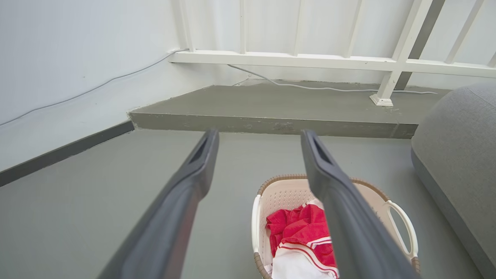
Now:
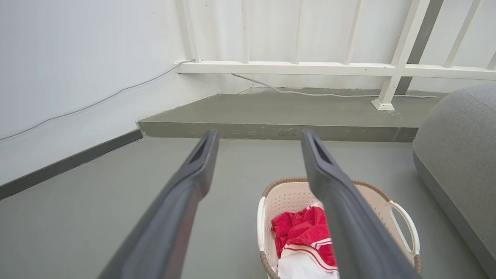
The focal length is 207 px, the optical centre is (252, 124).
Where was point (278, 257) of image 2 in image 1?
[272, 255]
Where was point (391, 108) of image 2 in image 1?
[390, 104]
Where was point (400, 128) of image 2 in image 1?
[399, 124]
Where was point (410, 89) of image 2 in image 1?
[408, 85]
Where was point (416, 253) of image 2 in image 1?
[414, 255]
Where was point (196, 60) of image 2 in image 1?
[190, 49]
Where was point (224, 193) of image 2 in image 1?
[218, 188]
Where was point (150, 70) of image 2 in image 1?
[142, 59]
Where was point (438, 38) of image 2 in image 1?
[440, 33]
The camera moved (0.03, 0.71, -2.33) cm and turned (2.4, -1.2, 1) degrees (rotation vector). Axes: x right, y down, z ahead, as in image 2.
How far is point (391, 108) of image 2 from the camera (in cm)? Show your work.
In image 1: (390, 104)
Lens distortion: small
With the camera's turn undone = (390, 104) rotated by (-2.4, 1.2, -1) degrees = (396, 110)
Disparity in x = 396 - 391 = 5 px, too small to triangulate
Depth by eye ≈ 86.2 cm
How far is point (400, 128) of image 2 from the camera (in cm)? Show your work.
In image 1: (399, 124)
Lens distortion: small
With the camera's turn undone = (399, 124) rotated by (-2.4, 1.2, -1) degrees = (406, 130)
Disparity in x = 406 - 400 = 6 px, too small to triangulate
Depth by eye ≈ 76.7 cm
